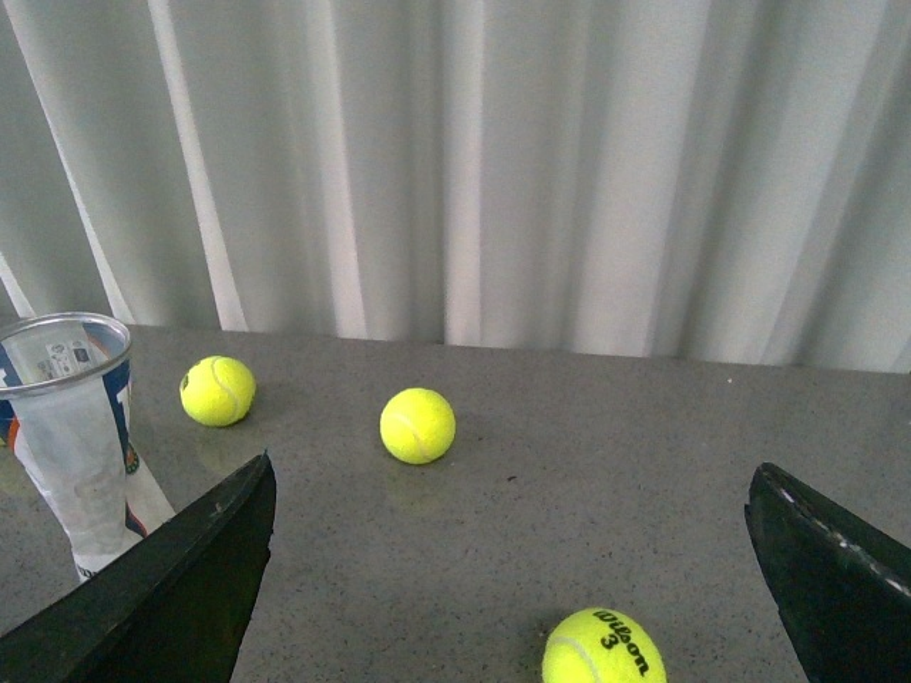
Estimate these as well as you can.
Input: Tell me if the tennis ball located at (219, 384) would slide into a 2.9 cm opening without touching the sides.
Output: No
